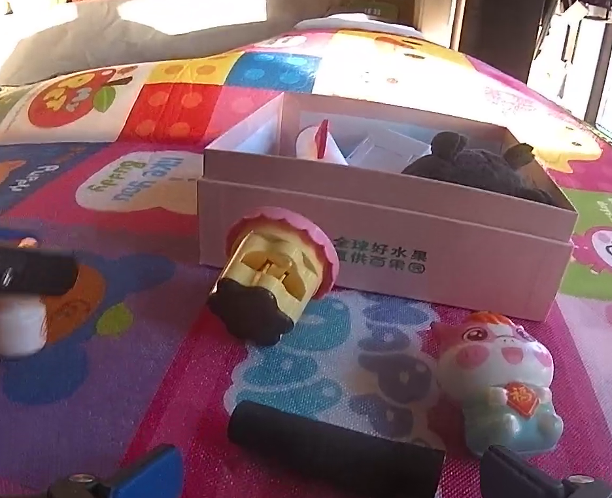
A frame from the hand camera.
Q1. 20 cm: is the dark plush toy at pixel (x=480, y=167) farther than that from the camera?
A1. Yes.

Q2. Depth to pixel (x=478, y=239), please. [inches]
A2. Roughly 9.1 in.

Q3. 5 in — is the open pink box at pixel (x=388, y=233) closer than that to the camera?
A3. No.

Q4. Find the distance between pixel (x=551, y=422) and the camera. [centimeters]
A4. Roughly 14.9 cm.

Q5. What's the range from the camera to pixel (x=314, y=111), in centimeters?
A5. Roughly 40.5 cm.

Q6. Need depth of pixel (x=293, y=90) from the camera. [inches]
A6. Roughly 20.6 in.

